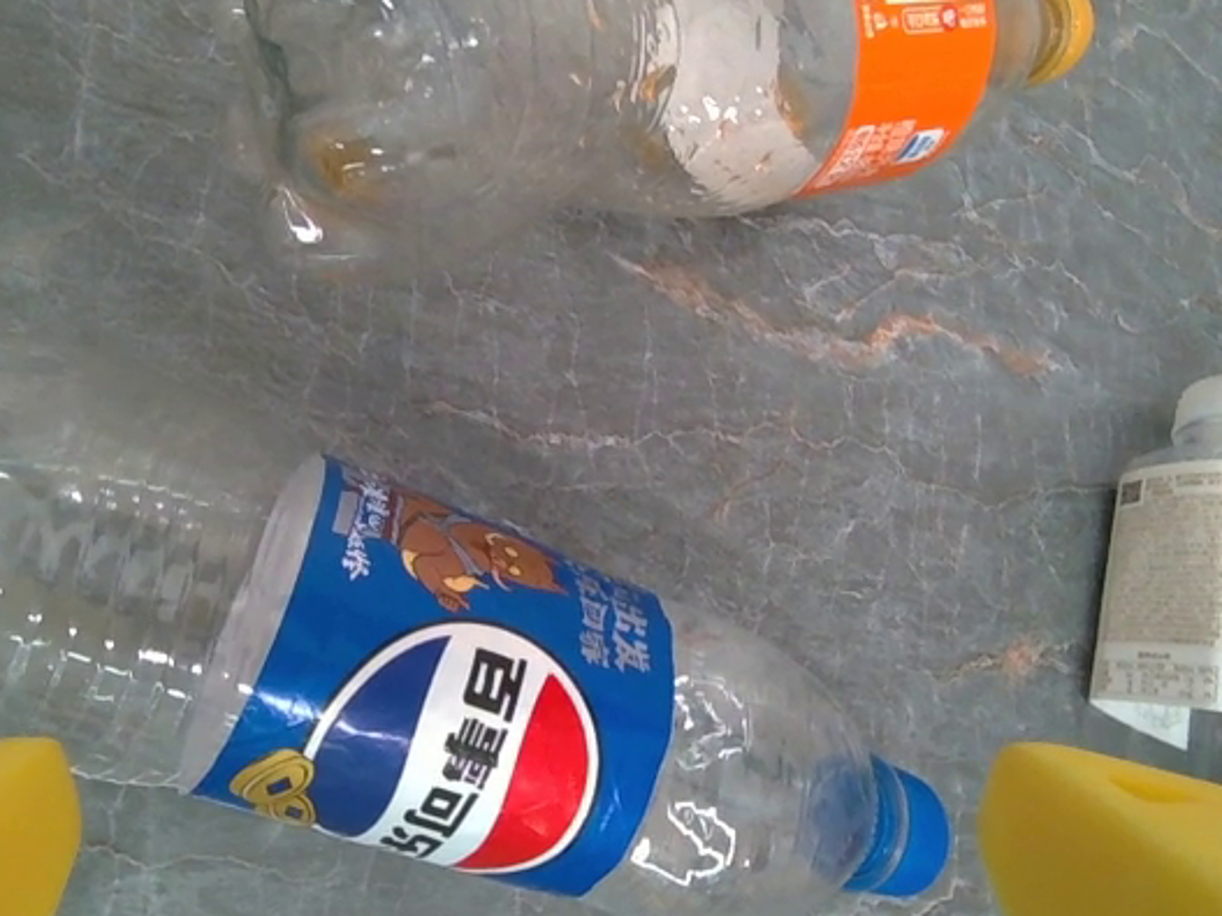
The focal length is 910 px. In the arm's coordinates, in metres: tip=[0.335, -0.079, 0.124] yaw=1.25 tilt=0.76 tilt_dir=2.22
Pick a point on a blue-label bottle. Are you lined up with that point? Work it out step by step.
Blue-label bottle: pixel (457, 699)
Spot straight below the gripper: (356, 717)
Error right in the picture ~ 0.017 m
Error up in the picture ~ 0.003 m
Picture right, in the arm's axes = (cos(yaw), sin(yaw)) = (cos(1.25), sin(1.25)) = (0.315, 0.949)
Picture up, in the arm's axes = (-sin(yaw), cos(yaw)) = (-0.949, 0.315)
Move = error right * picture right + error up * picture up = 0.017 * (0.315, 0.949) + 0.003 * (-0.949, 0.315) = (0.003, 0.017) m
Target = tip + move = (0.335, -0.079) + (0.003, 0.017) = (0.338, -0.062) m
Length of the move = sqrt(0.003**2 + 0.017**2) = 0.017 m
Lined up (within 0.02 m)? 0.017 < 0.02, so yes
